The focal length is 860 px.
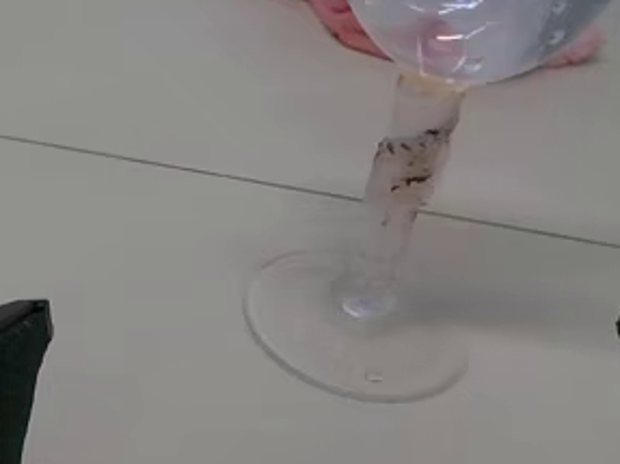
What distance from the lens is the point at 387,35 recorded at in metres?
0.201

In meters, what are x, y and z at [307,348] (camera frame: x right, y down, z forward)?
(-0.001, 0.035, 0.252)

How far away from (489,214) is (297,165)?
81 millimetres

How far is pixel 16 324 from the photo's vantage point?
3.62 inches

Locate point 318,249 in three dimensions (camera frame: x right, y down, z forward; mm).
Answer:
(3, 6, 299)

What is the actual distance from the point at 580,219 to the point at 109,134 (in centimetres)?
19.9

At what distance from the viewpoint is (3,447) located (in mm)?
83

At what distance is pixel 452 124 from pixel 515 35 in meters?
0.038

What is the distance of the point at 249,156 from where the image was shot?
34.8cm

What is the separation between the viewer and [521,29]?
0.196 m

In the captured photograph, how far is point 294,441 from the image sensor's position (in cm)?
22.0

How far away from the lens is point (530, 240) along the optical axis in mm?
341

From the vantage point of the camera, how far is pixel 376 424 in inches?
9.14

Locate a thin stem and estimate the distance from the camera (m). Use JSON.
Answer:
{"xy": [396, 195], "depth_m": 0.239}

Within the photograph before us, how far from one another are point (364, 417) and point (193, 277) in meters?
0.073
